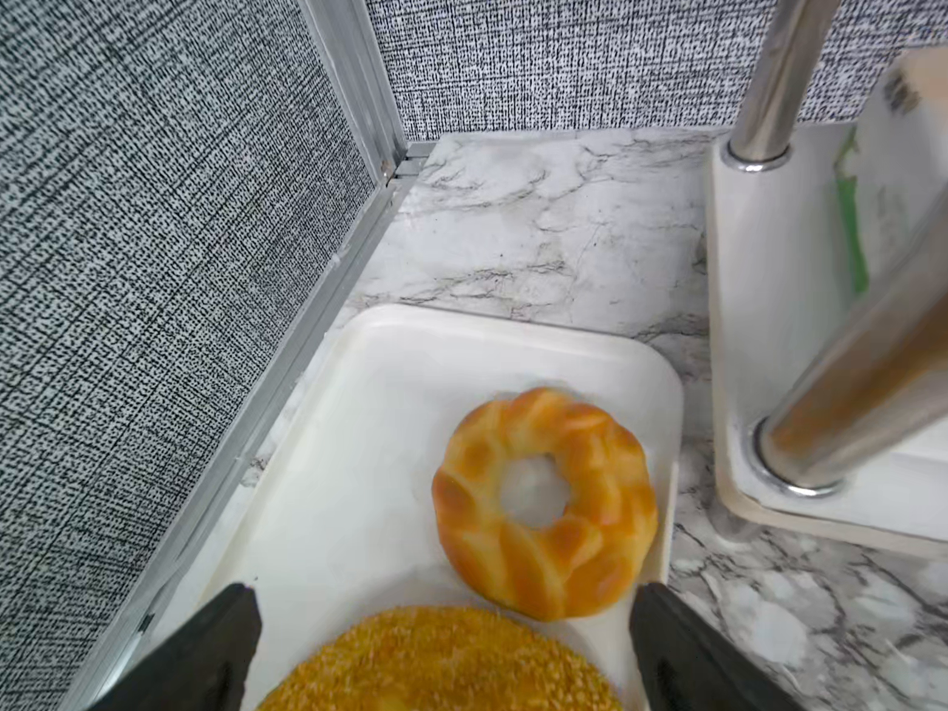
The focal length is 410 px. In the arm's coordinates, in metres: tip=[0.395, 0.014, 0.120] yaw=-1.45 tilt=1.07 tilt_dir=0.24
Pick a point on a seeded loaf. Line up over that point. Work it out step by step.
Seeded loaf: at (432, 670)
Spot straight below the gripper: (481, 625)
Error right in the image ≈ -0.017 m
Error up in the image ≈ -0.014 m
Image right, in the arm's axes = (cos(yaw), sin(yaw)) = (cos(-1.45), sin(-1.45)) = (0.121, -0.993)
Image up, in the arm's axes = (-sin(yaw), cos(yaw)) = (0.993, 0.121)
Move = error right * image right + error up * image up = -0.017 * (0.121, -0.993) + (-0.014) * (0.993, 0.121) = (-0.016, 0.015) m
Target = tip + move = (0.395, 0.014) + (-0.016, 0.015) = (0.379, 0.029) m
Distance to move = sqrt((-0.016)^2 + 0.015^2) = 0.022 m
Already lined up (within 0.02 m)? 0.022 >= 0.02, so no
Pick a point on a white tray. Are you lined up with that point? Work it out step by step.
White tray: at (345, 442)
Spot straight below the gripper: (481, 625)
Error right in the image ≈ -0.084 m
Error up in the image ≈ 0.097 m
Image right, in the arm's axes = (cos(yaw), sin(yaw)) = (cos(-1.45), sin(-1.45)) = (0.121, -0.993)
Image up, in the arm's axes = (-sin(yaw), cos(yaw)) = (0.993, 0.121)
Move = error right * image right + error up * image up = -0.084 * (0.121, -0.993) + 0.097 * (0.993, 0.121) = (0.086, 0.095) m
Target = tip + move = (0.395, 0.014) + (0.086, 0.095) = (0.481, 0.109) m
Distance to move = sqrt(0.086^2 + 0.095^2) = 0.128 m
Lined up (within 0.02 m)? 0.128 >= 0.02, so no
